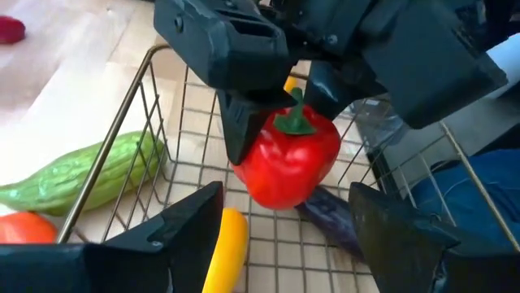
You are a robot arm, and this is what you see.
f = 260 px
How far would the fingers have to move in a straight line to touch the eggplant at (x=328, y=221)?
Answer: 0.181 m
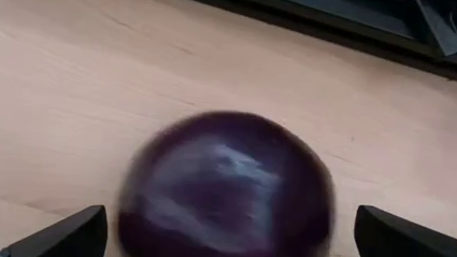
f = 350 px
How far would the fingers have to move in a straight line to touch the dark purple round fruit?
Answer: 0.021 m
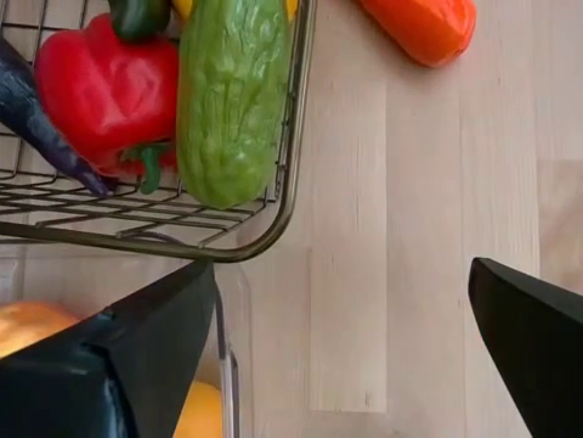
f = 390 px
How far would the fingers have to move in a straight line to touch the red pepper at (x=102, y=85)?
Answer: 0.164 m
